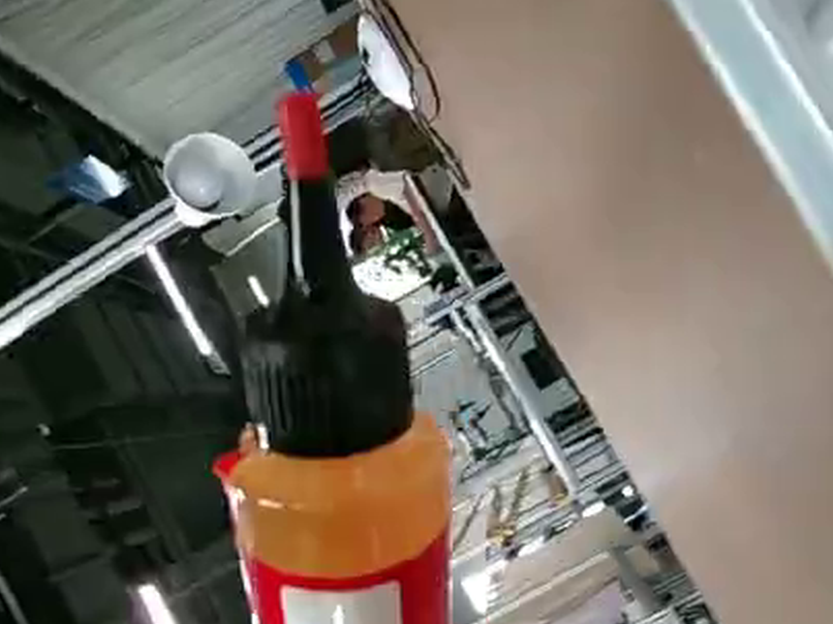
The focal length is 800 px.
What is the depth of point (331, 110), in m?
1.229
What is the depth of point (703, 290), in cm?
36.6
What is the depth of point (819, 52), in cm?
17.6
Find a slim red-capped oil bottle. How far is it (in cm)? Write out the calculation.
Pixel: (340, 492)
Opposite edges: (230, 493), (449, 490)
Size in pixels = sqrt((449 - 230)^2 + (493 - 490)^2) = 219 px
Real size ≈ 3.0 cm
Distance from the camera = focal length * real size / size in pixels = 800 * 3.0 / 219 = 11.0 cm
